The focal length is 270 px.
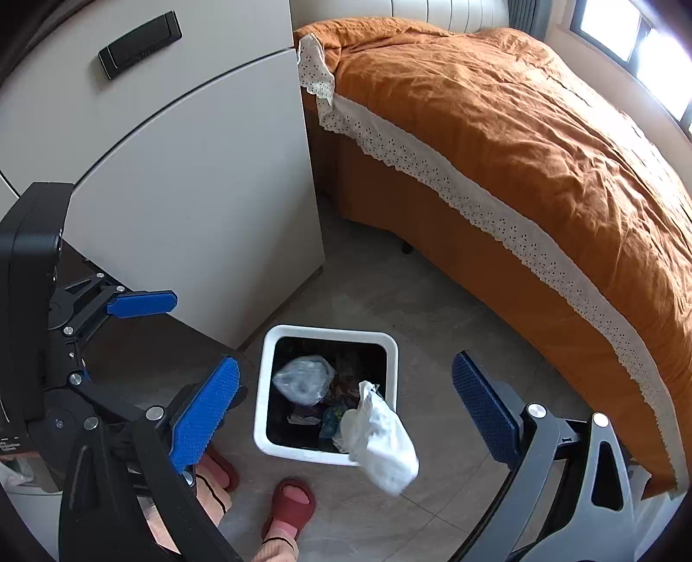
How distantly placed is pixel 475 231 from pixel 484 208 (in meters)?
0.067

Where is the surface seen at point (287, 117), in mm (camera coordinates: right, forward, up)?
(-77, 297, 222)

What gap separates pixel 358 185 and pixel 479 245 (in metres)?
0.301

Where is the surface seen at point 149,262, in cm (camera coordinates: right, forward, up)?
(-24.6, 26.7, 2.7)

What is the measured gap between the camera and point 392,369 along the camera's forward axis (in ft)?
1.262

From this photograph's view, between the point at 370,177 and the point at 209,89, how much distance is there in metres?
0.398

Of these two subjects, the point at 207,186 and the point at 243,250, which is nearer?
the point at 207,186

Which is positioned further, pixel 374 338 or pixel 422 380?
pixel 422 380

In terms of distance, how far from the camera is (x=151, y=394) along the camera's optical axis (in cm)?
61.5

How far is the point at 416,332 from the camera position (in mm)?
710

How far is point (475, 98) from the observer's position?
32.9 cm

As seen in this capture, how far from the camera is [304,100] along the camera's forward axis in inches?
16.91

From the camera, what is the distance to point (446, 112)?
13.19 inches

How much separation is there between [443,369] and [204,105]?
748 millimetres

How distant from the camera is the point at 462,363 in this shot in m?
0.099

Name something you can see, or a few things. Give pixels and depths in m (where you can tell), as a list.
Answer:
- crumpled clear bag [302, 378]
- white cabinet [194, 195]: 0.269 m
- white crumpled plastic bag [380, 441]
- white square trash bin [328, 332]: 0.412 m

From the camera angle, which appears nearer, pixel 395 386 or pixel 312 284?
pixel 395 386

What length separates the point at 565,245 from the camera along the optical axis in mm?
310
